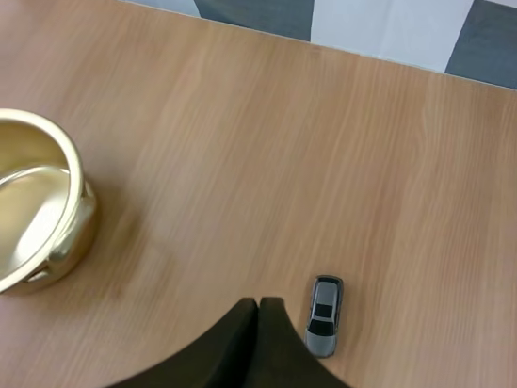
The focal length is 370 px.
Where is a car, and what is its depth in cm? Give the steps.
Pixel: (319, 339)
Edges: (310, 314), (339, 318)
Apparent size = √((339 − 310)² + (318 − 314)²) = 29 px
Physical size ≈ 2.4 cm
Distance from the camera = focal length × physical size / apparent size = 370 × 2.4 / 29 = 30.6 cm
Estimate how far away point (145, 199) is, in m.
0.357
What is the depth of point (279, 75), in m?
0.406
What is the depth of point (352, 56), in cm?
41.5
